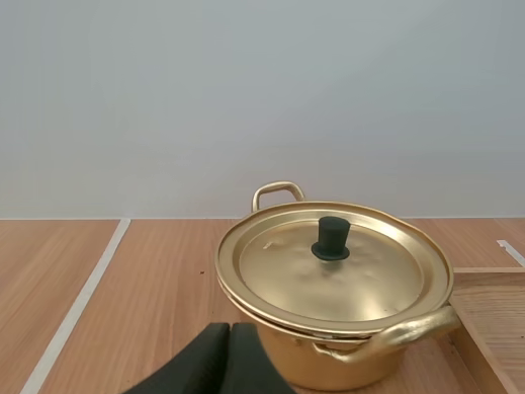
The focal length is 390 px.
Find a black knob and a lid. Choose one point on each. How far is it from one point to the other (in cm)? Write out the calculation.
Black knob: at (331, 248), depth ≈ 27.7 cm
Lid: at (331, 268), depth ≈ 26.9 cm
Offset across the image ≈ 1.4 cm
Depth offset = 27.7 − 26.9 = 0.8 cm
Straight-line distance = √(offset across the image² + depth offset²) = √(1.4² + 0.8²) = 1.6 cm
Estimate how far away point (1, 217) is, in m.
0.48
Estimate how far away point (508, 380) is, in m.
0.25
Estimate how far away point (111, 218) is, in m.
0.49
